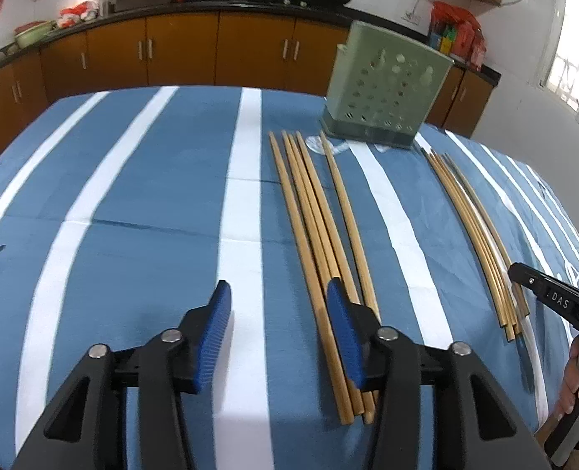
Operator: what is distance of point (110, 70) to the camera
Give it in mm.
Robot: Approximately 935 mm
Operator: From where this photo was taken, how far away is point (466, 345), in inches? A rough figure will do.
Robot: Approximately 3 in
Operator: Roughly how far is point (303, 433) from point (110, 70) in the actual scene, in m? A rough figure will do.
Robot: Approximately 1.62 m
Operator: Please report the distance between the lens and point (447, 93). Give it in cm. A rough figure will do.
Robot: Approximately 132 cm
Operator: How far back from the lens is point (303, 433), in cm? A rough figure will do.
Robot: Approximately 10 cm
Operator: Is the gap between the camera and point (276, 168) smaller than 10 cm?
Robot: No
